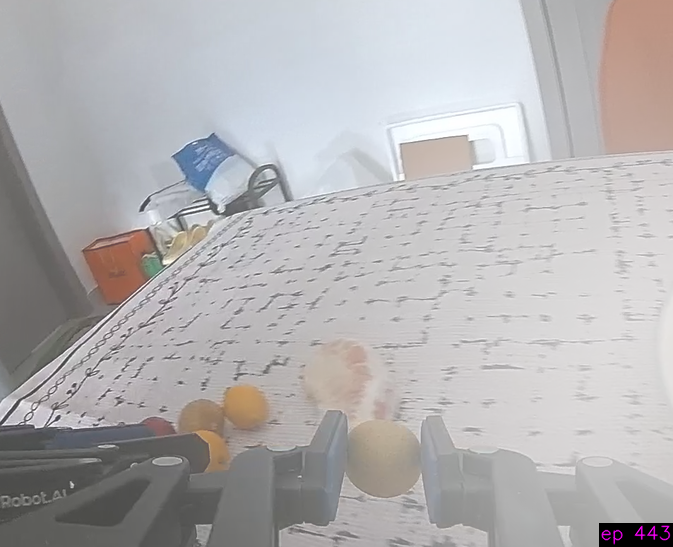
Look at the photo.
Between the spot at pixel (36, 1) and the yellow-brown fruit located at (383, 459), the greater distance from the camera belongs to the spot at pixel (36, 1).
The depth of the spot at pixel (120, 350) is 40.8 centimetres.
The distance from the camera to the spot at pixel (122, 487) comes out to 8.0 centimetres.
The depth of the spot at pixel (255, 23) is 178.7 centimetres.
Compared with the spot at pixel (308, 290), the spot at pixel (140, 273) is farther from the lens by 204.2 centimetres.
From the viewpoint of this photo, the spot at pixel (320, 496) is 9.1 centimetres away.
